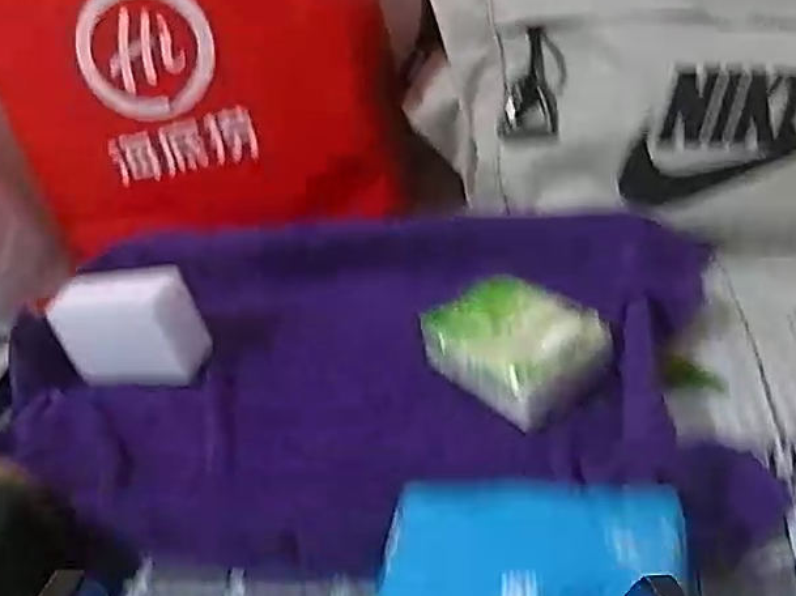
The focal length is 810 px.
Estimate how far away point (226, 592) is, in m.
0.31
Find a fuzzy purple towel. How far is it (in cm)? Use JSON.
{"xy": [285, 459], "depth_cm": 35.3}
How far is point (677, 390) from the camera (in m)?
0.34
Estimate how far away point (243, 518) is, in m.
0.29
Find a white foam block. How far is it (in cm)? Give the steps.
Pixel: (126, 328)
Edges: (123, 270), (132, 383)
Apparent size = sqrt((132 - 123)**2 + (383 - 270)**2) = 113 px
Physical size ~ 6.1 cm
Depth = focal length * physical size / apparent size = 810 * 6.1 / 113 = 43.7 cm
